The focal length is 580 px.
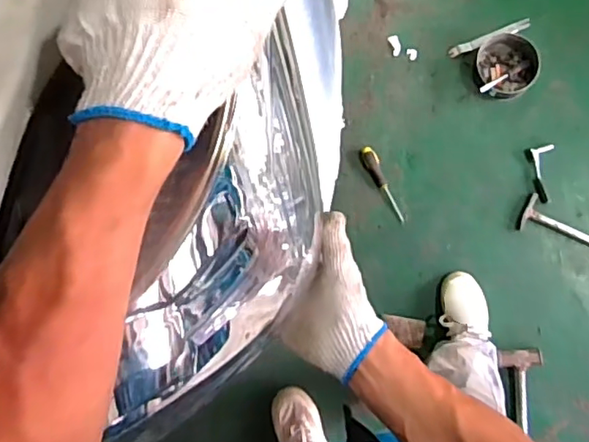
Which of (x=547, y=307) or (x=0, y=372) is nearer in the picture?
(x=0, y=372)

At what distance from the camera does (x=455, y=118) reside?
1.462m

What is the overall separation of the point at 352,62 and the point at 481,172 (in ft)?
1.473

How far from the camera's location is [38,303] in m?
0.294

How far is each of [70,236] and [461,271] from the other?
1.238 metres

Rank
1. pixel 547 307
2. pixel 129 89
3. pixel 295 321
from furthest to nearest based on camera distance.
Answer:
1. pixel 547 307
2. pixel 295 321
3. pixel 129 89

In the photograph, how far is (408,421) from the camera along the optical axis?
517 millimetres

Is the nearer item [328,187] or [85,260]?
[85,260]

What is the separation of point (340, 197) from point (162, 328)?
3.106ft

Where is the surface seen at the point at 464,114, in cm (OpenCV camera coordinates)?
(44.8, -28.1, 145.4)

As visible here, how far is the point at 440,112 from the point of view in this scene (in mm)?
1480

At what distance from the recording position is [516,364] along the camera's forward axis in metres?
1.319

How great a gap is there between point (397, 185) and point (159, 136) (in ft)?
3.987

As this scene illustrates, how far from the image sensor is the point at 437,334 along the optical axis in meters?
1.380

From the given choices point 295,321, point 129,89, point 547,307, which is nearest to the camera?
point 129,89

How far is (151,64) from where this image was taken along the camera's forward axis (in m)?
0.285

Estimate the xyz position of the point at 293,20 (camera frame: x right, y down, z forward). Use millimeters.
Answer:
(0, -143, 407)

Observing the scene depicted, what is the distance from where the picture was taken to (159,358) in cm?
56.2

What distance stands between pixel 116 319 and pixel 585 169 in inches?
55.79

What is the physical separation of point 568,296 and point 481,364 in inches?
21.19

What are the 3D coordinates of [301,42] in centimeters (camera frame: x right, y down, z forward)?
(0.6, -13.6, 43.1)

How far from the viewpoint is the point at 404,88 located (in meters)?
1.501

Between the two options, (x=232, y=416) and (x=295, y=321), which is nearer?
(x=295, y=321)
